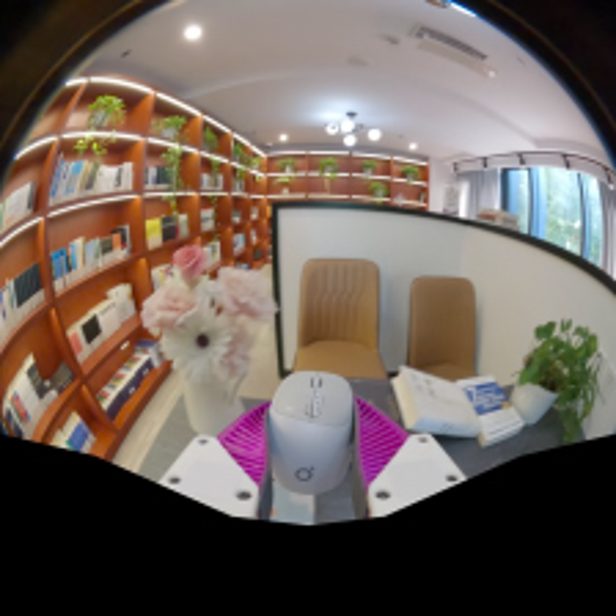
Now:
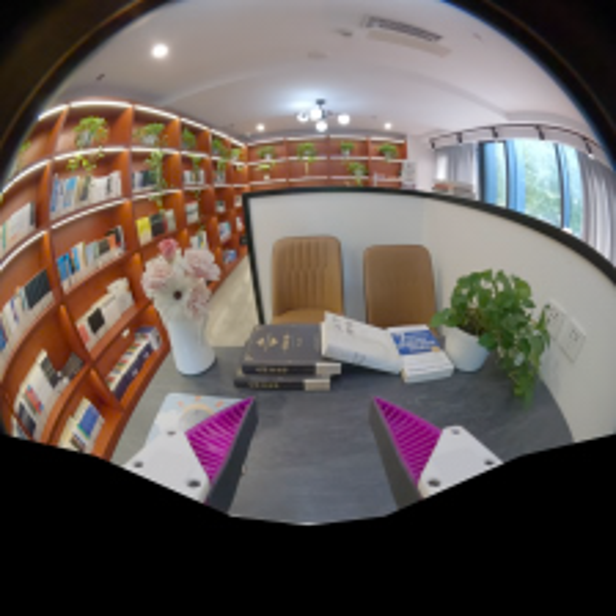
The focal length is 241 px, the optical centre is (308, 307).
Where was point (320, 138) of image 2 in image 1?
[342, 155]
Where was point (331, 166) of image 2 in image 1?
[352, 184]
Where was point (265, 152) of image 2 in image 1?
[285, 164]
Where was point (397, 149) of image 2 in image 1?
[419, 172]
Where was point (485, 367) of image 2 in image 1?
[544, 418]
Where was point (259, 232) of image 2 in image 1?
[287, 248]
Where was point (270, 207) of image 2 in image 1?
[302, 221]
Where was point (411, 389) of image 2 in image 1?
[486, 453]
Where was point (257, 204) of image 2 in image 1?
[286, 217]
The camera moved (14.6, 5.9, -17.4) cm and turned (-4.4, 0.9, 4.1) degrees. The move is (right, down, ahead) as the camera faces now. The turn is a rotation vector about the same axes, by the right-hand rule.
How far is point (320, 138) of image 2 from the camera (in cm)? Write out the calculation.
Match in image 1: (342, 155)
Lens distortion: too large to triangulate
Depth ≈ 372.5 cm
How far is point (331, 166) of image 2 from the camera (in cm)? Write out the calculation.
Match in image 1: (352, 184)
Lens distortion: too large to triangulate
Depth ≈ 399.6 cm
